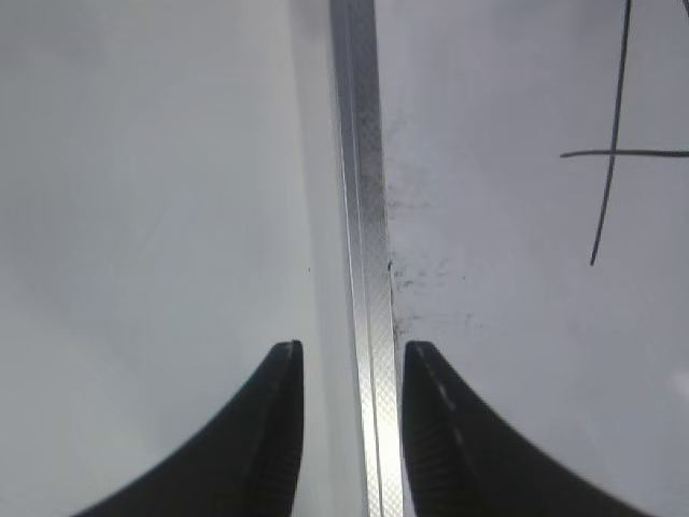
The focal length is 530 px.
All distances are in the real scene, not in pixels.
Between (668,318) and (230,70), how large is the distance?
21.0 centimetres

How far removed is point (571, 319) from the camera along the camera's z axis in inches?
9.08

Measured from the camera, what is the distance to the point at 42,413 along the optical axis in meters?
0.243

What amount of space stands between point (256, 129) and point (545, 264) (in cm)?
13.2

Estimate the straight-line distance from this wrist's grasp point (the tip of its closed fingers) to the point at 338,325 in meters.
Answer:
0.114

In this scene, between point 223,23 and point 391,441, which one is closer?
point 223,23

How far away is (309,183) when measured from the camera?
0.714 ft

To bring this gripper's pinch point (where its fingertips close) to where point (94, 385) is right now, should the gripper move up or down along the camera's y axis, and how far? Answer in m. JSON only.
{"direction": "down", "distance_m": 0.029}

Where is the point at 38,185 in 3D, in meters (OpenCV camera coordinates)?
(-0.125, -0.022, 0.218)

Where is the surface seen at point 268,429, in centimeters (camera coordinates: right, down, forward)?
(-1.2, 2.9, 8.1)

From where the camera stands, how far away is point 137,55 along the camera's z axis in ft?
0.673

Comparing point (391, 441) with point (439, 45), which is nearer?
point (439, 45)

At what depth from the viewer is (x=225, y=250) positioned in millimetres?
225

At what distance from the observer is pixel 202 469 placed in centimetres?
7.0

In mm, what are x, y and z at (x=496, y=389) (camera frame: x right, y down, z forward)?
(68, 67, 239)

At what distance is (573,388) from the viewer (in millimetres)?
239

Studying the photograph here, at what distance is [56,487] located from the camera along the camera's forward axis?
253 millimetres

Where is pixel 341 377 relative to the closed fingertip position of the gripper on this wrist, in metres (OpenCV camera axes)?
(-0.004, 0.027, 0.120)

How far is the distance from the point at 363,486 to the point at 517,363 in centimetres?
9.4

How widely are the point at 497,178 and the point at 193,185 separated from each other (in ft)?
0.407

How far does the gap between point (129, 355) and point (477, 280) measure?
0.156 metres

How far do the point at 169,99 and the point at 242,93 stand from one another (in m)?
0.029

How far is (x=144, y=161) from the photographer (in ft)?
0.706

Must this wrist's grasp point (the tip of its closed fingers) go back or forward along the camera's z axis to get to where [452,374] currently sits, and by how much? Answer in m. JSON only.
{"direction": "back", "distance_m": 0.020}

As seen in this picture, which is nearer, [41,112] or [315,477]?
[41,112]
